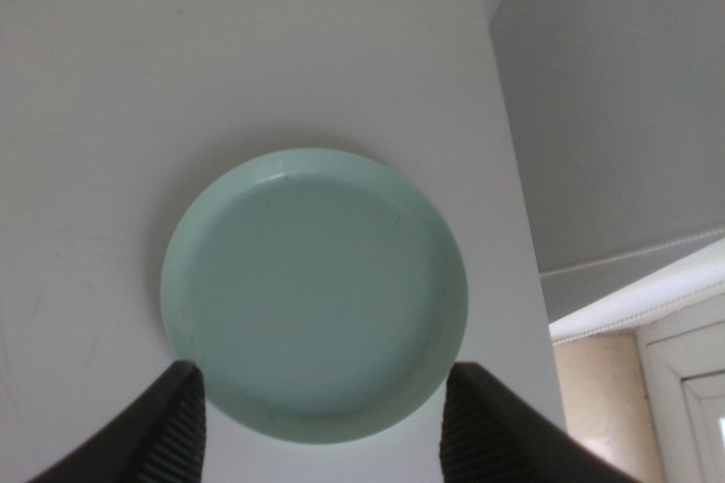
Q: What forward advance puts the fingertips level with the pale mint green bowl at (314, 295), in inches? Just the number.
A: 9.5
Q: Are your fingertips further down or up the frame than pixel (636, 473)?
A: up
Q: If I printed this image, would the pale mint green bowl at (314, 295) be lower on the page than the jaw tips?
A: no
